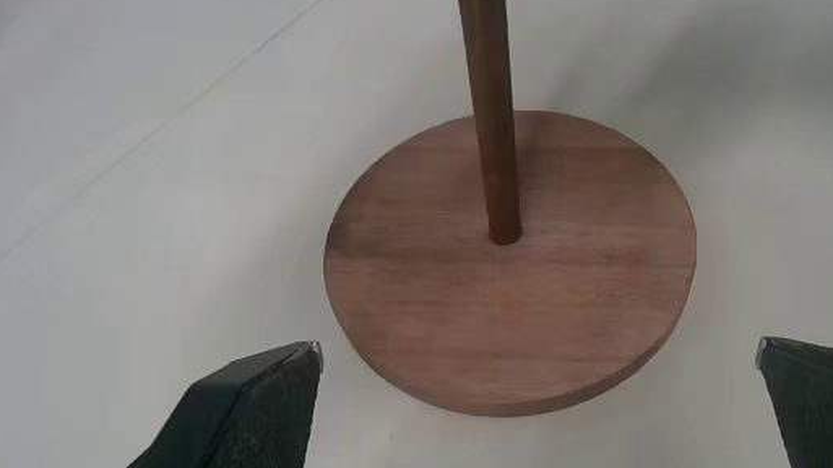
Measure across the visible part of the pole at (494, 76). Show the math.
Physical size ≈ 1.1 cm
Edge pixels: (470, 78), (511, 75)
Size in pixels = √((511 - 470)² + (78 - 75)²) = 41 px
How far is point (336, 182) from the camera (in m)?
0.28
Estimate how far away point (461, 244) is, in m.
0.24
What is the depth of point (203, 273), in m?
0.26
